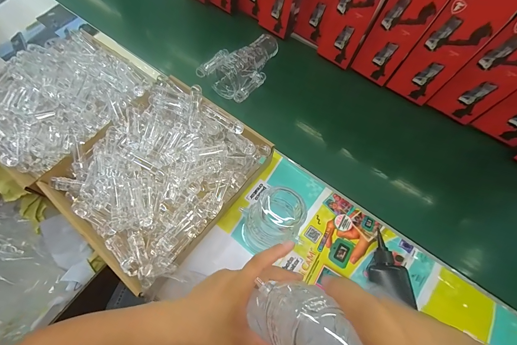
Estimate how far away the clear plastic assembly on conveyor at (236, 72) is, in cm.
57.2
